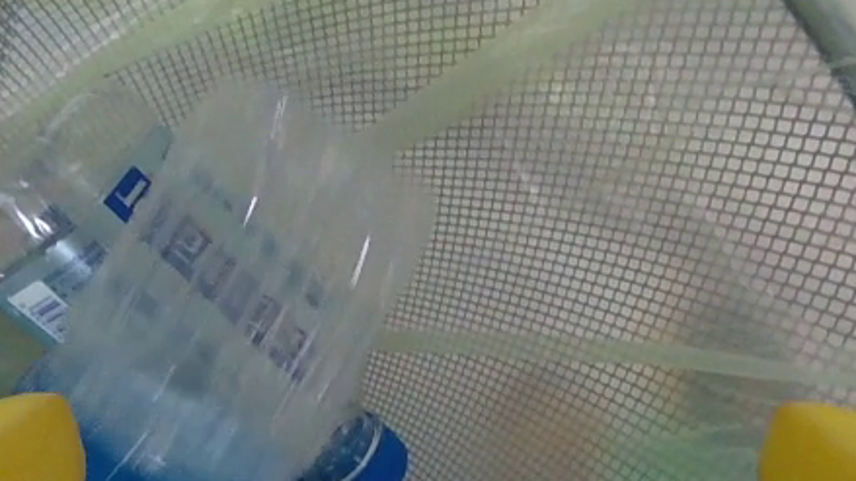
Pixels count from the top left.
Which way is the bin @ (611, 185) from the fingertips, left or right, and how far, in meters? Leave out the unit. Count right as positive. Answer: 0.046
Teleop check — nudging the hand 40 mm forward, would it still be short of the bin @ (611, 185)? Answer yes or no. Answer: yes
